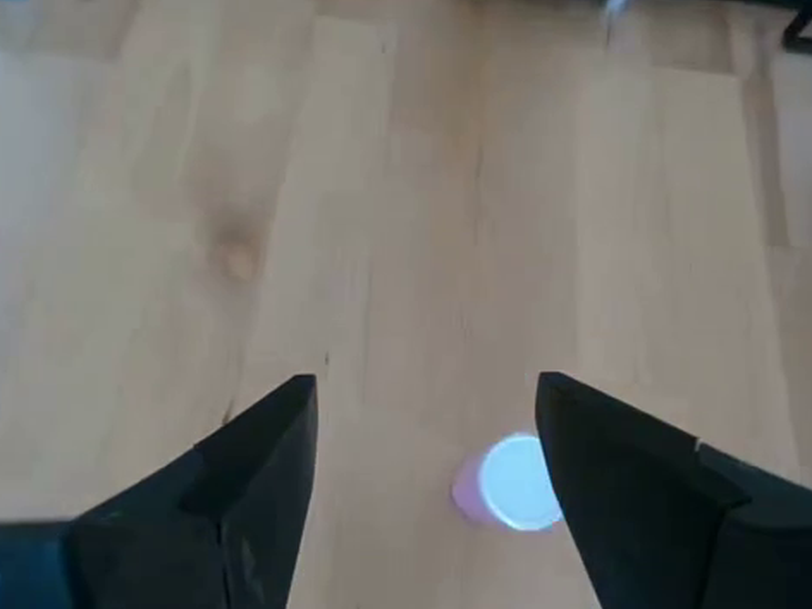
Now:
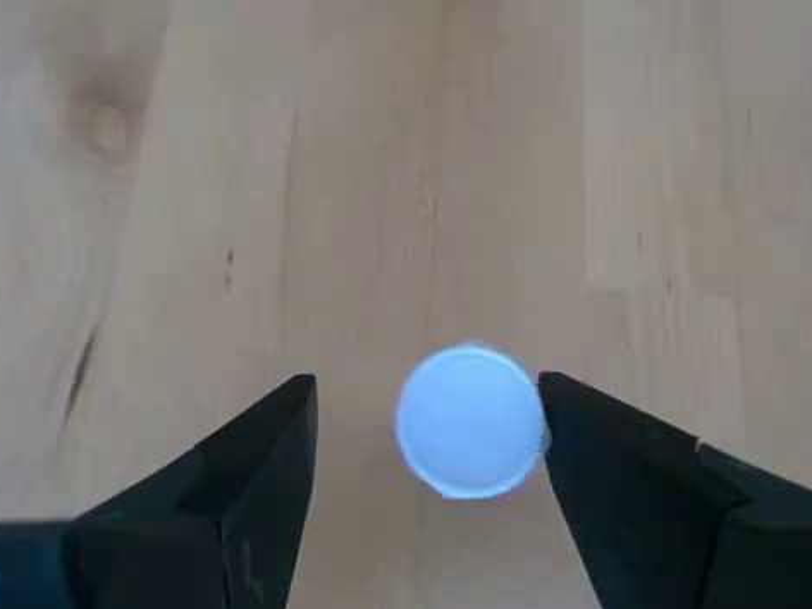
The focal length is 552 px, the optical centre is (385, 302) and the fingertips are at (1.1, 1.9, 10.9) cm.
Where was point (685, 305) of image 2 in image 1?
[650, 403]
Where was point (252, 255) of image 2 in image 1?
[341, 355]
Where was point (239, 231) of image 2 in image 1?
[333, 337]
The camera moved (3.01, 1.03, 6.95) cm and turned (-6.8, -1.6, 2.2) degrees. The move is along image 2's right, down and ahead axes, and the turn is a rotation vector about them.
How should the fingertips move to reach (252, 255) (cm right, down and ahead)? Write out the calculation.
Same point in image 1: (341, 355)
Lens distortion: small
Without the rotation = (341, 355) rotated by (6.8, 1.6, -2.2) degrees = (357, 291)
Parallax in x = 357 - 252 = 105 px
Pixels from centre = 357 - 385 = -28 px
Depth = (focal length * move right - pixels from centre * move ahead) / parallax = (552 * 3.01 - (-28) * 6.95) / 105 = (1661.52 - (-194.6)) / 105 = 1856.12 / 105 = 17.7 cm
Right of the camera = (x - centre x) * depth / focal length = (252 - 385) * 17.7 / 552 = -4.3 cm
Down from the camera = (y - centre y) * depth / focal length = (255 - 302) * 17.7 / 552 = -1.5 cm
Offset = (right, down, depth) - fingertips = (-4.3, -1.5, 17.7) - (1.1, 1.9, 10.9) = (-5.4, -3.4, 6.8) cm
Would the fingertips close on that exact spot? no
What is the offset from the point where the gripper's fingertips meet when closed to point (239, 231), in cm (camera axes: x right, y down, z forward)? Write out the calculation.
Same point in image 1: (333, 337)
Lens distortion: small
Without the rotation = (333, 337) rotated by (6.8, 1.6, -2.2) degrees = (349, 273)
Parallax in x = 349 - 239 = 110 px
Pixels from centre = 349 - 385 = -36 px
Depth = (focal length * move right - pixels from centre * move ahead) / parallax = (552 * 3.01 - (-36) * 6.95) / 110 = (1661.52 - (-250.2)) / 110 = 1911.72 / 110 = 17.4 cm
Right of the camera = (x - centre x) * depth / focal length = (239 - 385) * 17.4 / 552 = -4.6 cm
Down from the camera = (y - centre y) * depth / focal length = (231 - 302) * 17.4 / 552 = -2.2 cm
Offset = (right, down, depth) - fingertips = (-4.6, -2.2, 17.4) - (1.1, 1.9, 10.9) = (-5.7, -4.1, 6.5) cm
Would the fingertips close on that exact spot? no
